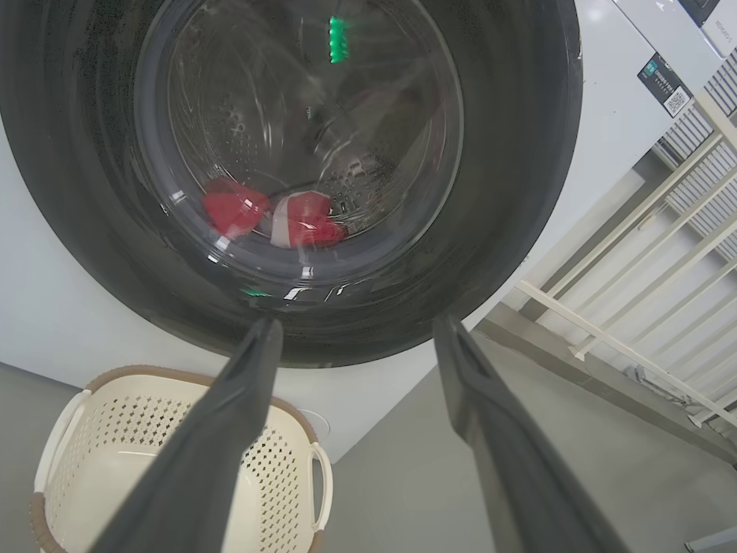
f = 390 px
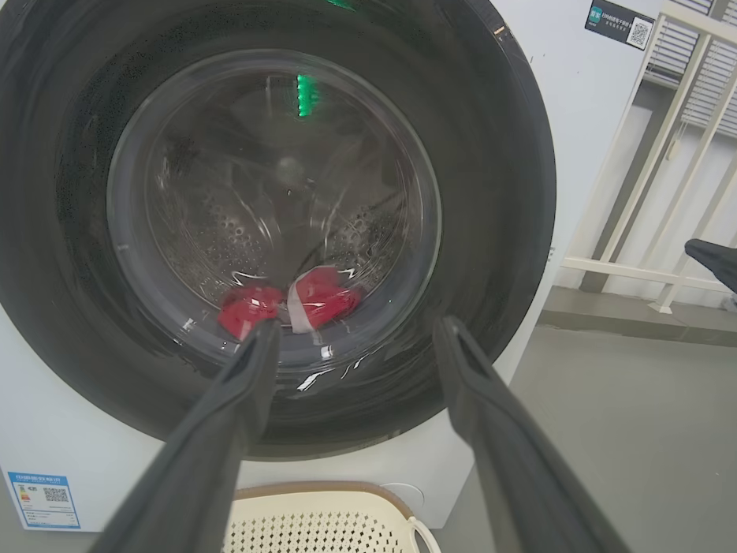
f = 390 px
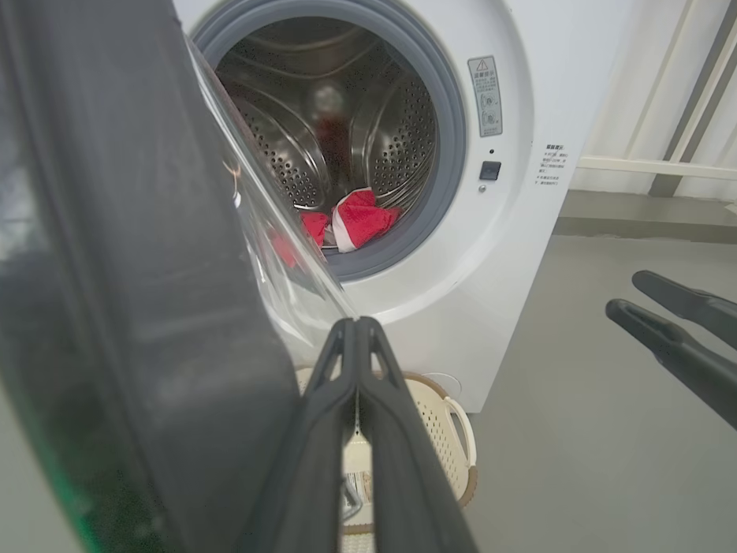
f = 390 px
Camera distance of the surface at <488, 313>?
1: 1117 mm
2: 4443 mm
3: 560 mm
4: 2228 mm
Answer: 3
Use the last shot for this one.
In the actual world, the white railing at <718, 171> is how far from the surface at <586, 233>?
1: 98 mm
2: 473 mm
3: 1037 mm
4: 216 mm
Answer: 2
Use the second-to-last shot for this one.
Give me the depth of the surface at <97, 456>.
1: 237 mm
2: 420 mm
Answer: 2
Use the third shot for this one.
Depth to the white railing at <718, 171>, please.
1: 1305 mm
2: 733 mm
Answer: 1
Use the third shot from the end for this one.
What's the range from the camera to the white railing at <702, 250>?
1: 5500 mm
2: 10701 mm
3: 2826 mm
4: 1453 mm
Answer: 4
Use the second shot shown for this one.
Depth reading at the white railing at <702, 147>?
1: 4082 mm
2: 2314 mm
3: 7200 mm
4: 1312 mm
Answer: 4
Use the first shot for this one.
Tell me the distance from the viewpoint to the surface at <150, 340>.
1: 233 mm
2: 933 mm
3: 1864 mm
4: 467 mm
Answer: 4
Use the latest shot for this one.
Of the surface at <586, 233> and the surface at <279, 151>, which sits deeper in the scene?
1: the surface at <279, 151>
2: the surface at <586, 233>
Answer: 2
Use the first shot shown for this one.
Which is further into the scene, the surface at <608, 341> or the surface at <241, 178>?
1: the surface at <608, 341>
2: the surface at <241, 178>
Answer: 1
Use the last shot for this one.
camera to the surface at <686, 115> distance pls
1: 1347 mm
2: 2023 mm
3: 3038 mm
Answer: 1
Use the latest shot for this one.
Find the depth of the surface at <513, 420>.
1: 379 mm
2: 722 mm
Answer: 2
